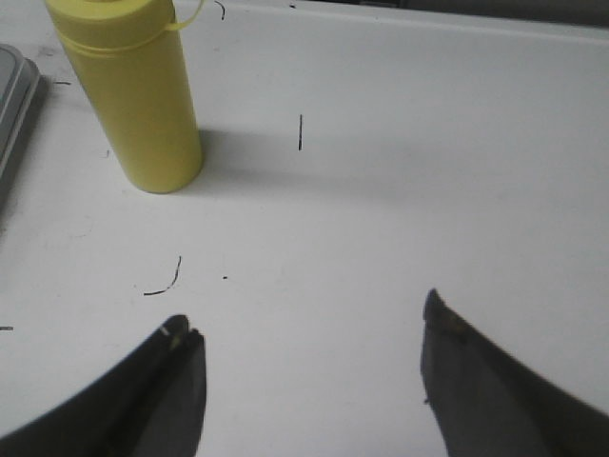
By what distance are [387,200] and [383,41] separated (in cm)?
17.9

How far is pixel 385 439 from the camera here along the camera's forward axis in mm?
296

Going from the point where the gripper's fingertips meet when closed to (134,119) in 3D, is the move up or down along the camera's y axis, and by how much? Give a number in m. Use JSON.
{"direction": "up", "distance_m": 0.091}

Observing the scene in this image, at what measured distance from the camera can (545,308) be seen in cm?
34.3

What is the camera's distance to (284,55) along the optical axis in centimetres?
44.3

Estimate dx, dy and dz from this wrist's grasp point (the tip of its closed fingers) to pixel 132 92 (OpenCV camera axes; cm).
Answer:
(-9.8, -10.2, 15.0)

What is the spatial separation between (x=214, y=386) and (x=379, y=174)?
0.678 ft

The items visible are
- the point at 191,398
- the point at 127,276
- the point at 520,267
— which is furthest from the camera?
the point at 520,267

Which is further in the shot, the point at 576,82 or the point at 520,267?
the point at 576,82

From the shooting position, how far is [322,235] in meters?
0.360

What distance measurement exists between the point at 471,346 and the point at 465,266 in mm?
281

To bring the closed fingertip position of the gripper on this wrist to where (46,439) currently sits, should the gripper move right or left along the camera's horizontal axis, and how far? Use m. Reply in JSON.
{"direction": "left", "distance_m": 0.038}

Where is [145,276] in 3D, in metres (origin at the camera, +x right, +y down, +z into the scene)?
(-0.111, 0.042, 0.334)

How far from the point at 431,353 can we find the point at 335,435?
21.5 centimetres

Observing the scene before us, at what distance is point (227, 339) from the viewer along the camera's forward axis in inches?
12.55

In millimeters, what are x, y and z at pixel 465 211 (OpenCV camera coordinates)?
(132, -4, 378)

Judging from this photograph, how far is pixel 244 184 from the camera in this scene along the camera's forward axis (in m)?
0.375

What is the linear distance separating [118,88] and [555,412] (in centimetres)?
25.6

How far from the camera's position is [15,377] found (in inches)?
11.72

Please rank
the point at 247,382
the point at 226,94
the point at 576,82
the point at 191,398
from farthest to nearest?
the point at 576,82 → the point at 226,94 → the point at 247,382 → the point at 191,398

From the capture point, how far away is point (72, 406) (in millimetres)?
75

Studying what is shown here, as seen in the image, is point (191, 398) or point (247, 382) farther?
point (247, 382)

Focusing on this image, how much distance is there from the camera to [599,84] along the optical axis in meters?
0.456

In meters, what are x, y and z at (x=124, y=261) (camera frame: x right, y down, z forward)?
(-0.127, 0.032, 0.338)

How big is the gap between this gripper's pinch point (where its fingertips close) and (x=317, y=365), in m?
0.209

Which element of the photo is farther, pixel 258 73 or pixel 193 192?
pixel 258 73

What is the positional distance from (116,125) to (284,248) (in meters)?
0.143
